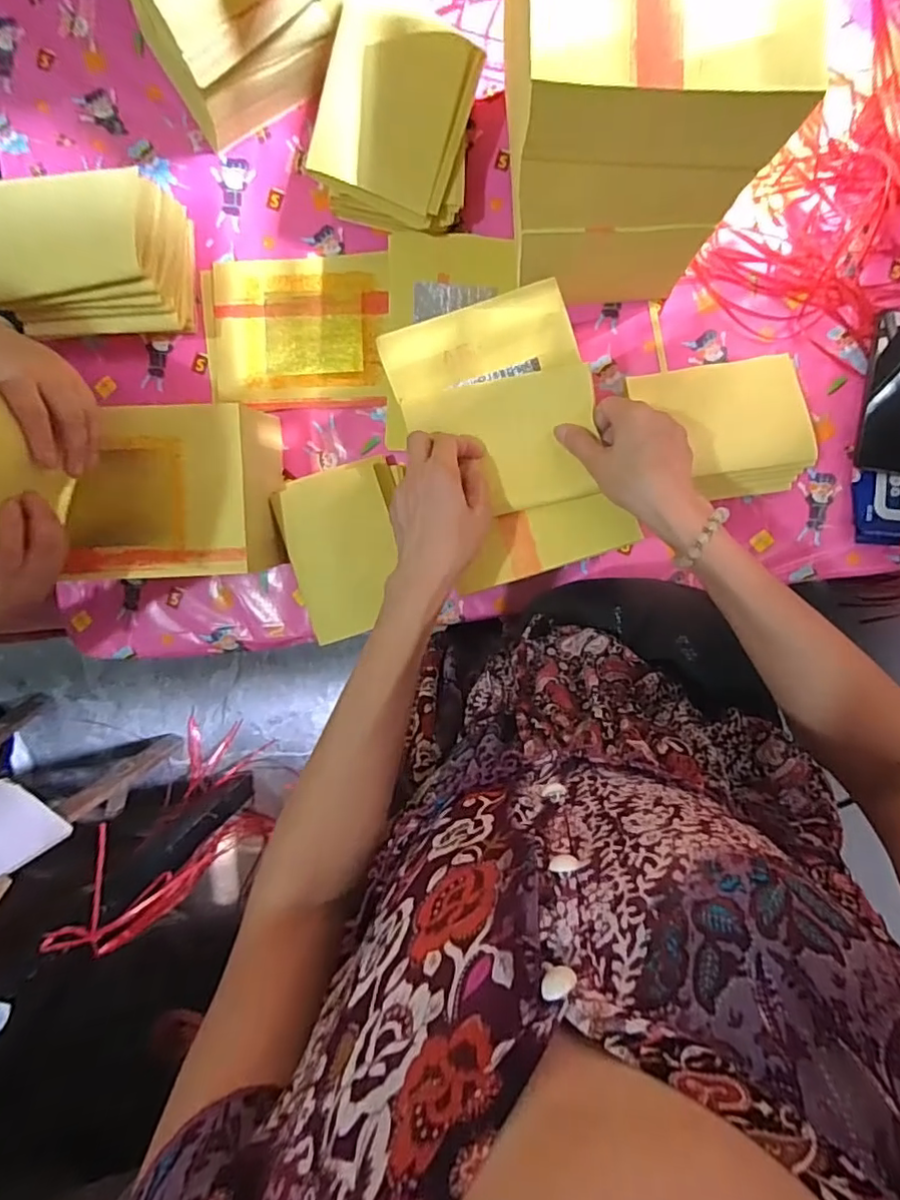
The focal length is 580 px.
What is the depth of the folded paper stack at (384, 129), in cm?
55.9
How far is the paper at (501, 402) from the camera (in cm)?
48.5
